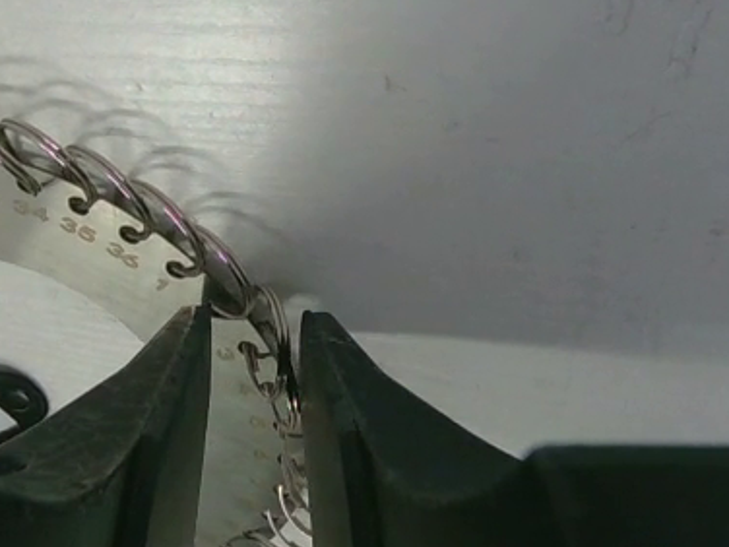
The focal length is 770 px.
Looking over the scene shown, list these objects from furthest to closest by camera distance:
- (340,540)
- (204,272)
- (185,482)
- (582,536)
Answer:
(204,272) > (185,482) > (340,540) > (582,536)

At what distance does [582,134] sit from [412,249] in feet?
0.117

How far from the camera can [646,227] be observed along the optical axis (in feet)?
0.426

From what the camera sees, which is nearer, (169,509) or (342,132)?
(169,509)

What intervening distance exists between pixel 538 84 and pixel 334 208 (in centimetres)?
4.1

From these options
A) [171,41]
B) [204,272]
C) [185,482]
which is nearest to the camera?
[185,482]

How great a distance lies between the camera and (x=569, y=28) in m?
0.111

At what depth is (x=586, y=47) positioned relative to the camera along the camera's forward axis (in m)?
0.113

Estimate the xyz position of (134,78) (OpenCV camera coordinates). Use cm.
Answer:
(-4.0, -3.4, 12.8)

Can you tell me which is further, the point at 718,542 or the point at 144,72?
the point at 144,72

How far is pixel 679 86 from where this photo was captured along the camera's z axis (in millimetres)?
114

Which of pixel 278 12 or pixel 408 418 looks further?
pixel 278 12

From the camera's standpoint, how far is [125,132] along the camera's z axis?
13.5cm

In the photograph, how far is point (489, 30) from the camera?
0.372 feet

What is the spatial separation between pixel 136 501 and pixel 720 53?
97mm

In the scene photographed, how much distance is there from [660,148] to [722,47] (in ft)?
0.056

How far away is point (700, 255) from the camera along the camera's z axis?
131 millimetres

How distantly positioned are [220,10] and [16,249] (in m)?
0.073

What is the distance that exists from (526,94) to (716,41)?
26mm

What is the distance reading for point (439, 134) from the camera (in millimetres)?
125

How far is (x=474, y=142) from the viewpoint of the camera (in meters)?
0.125

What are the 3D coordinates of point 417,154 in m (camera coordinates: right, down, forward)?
(0.009, -0.020, 0.128)

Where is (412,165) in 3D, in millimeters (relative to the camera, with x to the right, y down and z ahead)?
(8, -18, 130)
